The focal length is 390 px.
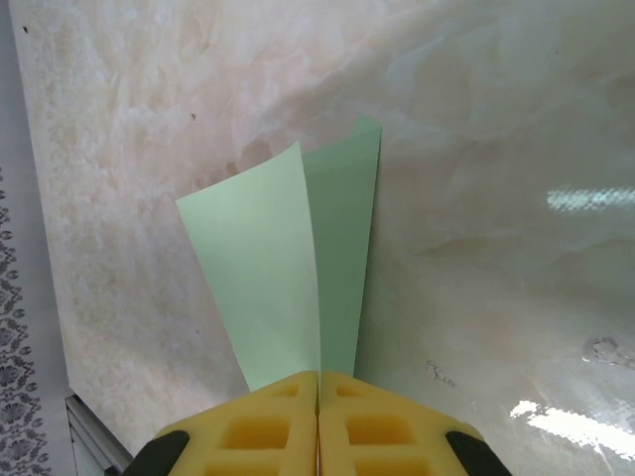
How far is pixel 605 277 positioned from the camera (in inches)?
3.95

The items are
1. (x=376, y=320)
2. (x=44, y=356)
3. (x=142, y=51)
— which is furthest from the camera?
(x=44, y=356)

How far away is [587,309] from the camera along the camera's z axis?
104 mm

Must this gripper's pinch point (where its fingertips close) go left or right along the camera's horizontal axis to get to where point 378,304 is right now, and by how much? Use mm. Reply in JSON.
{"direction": "right", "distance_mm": 23}

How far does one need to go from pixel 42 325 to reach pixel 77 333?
4.88 inches

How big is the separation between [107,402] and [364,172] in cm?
44.2

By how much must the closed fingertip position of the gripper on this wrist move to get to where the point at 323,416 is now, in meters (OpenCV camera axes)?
(0.000, -0.005, -0.025)

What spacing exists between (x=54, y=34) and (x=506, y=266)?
48.1 centimetres

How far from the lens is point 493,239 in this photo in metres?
0.119

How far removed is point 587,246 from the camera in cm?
10.2

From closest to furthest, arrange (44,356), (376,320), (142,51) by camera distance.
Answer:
(376,320), (142,51), (44,356)

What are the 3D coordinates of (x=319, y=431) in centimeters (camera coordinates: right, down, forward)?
(0.0, 3.2, 6.5)

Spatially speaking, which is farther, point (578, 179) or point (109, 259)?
point (109, 259)

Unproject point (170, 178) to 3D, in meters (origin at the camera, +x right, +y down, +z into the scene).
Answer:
(-0.099, -0.042, 0.261)

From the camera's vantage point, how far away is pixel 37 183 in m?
0.547

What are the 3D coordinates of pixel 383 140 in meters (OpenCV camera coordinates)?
(0.024, -0.037, 0.142)

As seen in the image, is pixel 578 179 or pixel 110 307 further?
pixel 110 307

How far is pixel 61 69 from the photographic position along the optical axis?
1.294ft

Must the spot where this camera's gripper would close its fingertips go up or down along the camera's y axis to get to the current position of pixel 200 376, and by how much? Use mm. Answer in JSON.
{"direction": "down", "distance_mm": 57}

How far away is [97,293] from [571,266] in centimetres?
42.9

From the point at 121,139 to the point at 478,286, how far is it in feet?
0.966

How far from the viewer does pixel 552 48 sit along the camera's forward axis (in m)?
0.102

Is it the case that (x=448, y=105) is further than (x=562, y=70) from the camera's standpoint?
Yes

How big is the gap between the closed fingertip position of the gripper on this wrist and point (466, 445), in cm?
4.1

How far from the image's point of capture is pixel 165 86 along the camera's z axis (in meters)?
0.249

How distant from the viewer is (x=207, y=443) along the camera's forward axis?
0.197ft

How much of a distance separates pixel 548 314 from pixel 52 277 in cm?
63.7
